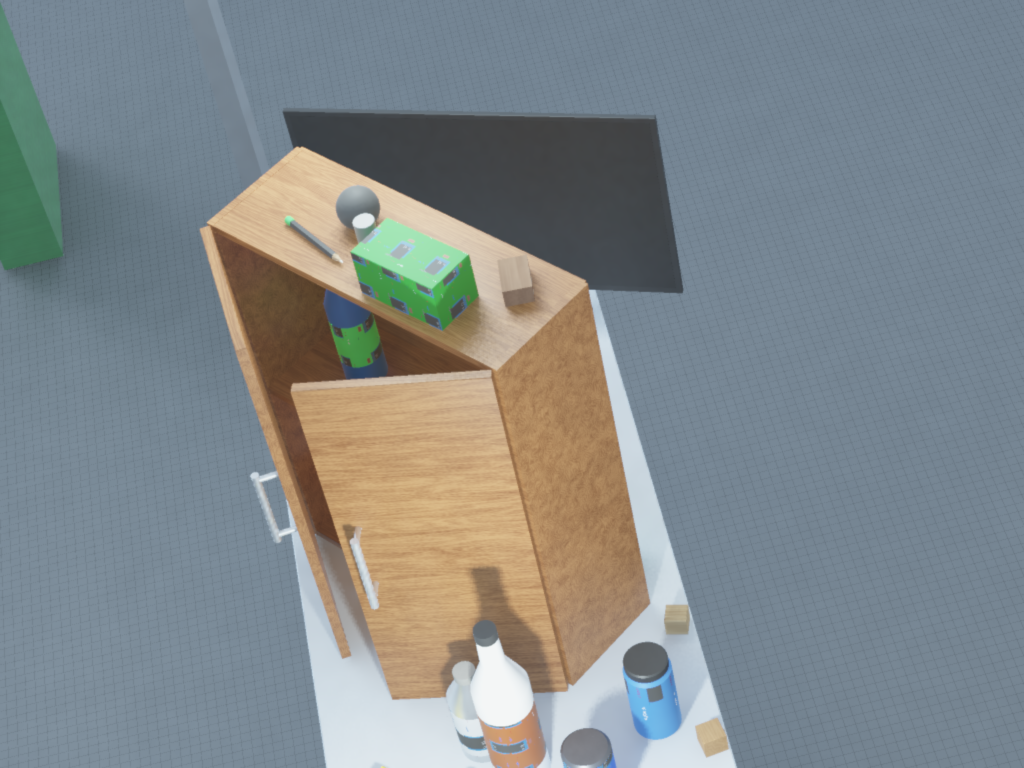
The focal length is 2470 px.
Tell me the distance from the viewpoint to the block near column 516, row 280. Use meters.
It's roughly 2.99 metres from the lens.

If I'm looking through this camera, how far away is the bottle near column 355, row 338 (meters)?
I'd estimate 3.31 metres.

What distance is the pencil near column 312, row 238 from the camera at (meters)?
3.13 metres.

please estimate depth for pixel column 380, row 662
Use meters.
Its depth is about 3.34 metres.

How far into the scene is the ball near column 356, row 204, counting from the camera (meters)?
The depth is 3.10 metres.

